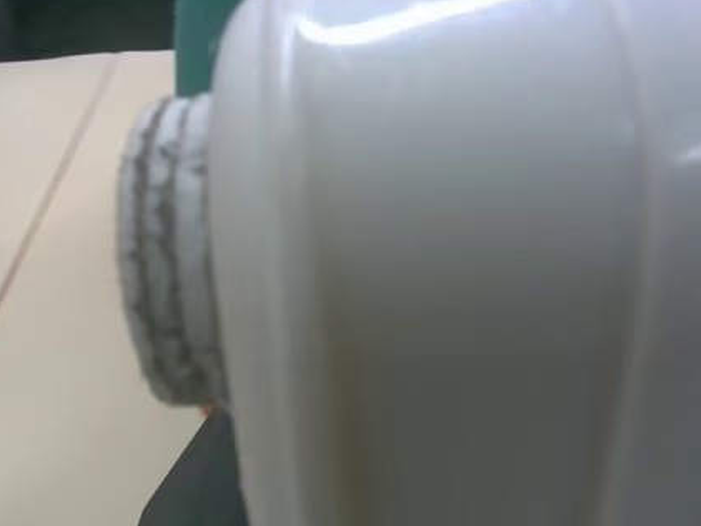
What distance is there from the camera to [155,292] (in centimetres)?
6.4

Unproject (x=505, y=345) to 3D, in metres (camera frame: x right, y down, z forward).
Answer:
(0.016, 0.008, 0.067)

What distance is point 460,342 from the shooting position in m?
0.067

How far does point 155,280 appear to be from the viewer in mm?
64

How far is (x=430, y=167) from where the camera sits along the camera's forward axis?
66 millimetres

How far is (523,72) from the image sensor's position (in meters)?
0.069

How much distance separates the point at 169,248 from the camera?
0.211ft

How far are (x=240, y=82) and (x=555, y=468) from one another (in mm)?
53

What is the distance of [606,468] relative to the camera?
0.070 meters

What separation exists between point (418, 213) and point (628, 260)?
0.069 ft

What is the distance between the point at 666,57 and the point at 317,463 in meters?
0.055

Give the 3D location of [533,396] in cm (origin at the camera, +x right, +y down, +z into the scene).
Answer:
(1.9, 1.4, 6.8)

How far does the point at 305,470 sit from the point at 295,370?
1.1cm

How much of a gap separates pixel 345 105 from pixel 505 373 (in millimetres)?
32

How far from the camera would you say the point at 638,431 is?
68 mm

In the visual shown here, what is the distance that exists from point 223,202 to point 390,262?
1.8cm

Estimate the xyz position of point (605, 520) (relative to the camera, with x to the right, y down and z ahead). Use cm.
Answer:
(2.8, 2.8, 7.1)

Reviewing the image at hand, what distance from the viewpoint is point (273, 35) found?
70 millimetres
